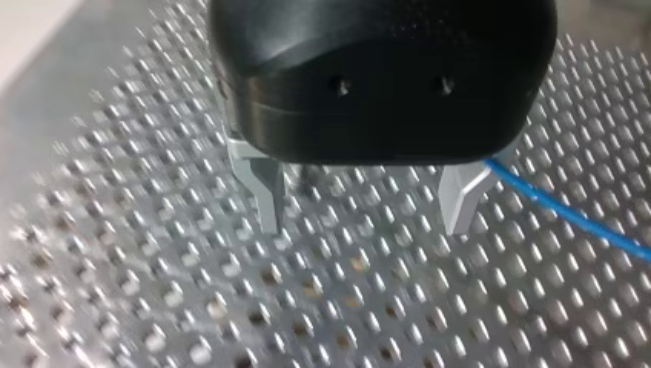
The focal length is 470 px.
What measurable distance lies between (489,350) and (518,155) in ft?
0.417

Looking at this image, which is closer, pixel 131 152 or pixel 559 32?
pixel 131 152

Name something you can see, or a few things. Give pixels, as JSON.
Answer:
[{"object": "cable", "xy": [568, 218]}]

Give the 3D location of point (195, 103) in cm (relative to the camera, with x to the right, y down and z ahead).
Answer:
(-8.0, -5.6, 27.6)

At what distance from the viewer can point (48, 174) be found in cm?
23.6

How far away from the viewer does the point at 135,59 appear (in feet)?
0.945

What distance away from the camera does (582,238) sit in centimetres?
25.9

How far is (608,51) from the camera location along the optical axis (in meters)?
0.362

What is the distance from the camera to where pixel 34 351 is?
190 mm

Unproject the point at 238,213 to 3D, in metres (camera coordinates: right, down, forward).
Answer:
(-0.047, 0.008, 0.238)

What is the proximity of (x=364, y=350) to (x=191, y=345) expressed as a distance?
75 millimetres

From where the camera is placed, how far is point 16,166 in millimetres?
236

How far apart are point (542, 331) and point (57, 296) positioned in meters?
0.223

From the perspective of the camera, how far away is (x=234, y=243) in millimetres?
229

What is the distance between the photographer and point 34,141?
245mm

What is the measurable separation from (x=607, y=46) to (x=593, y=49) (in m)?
0.012

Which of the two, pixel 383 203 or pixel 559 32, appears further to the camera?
pixel 559 32

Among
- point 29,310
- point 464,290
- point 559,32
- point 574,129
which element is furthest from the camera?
point 559,32
